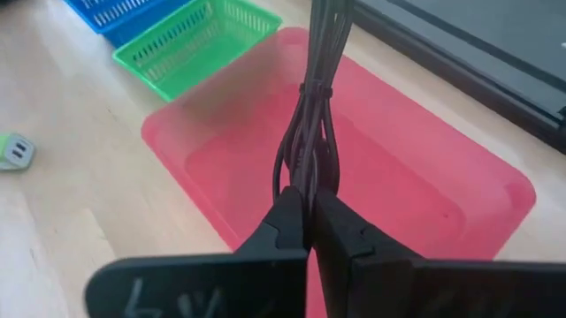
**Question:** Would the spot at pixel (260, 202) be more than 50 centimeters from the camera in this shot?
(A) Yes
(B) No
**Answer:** (B) No

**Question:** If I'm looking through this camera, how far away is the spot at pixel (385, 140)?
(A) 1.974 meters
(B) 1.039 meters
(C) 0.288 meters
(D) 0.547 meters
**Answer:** (C) 0.288 meters

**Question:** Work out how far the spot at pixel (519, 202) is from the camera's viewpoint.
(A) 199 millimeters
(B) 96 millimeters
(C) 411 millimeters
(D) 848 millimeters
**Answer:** (A) 199 millimeters

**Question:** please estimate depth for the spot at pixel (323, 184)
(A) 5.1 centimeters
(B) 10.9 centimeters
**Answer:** (B) 10.9 centimeters

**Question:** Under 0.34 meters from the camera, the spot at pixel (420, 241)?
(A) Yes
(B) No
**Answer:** (A) Yes

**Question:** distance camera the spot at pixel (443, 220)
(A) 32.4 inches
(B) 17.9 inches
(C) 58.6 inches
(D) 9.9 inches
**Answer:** (D) 9.9 inches

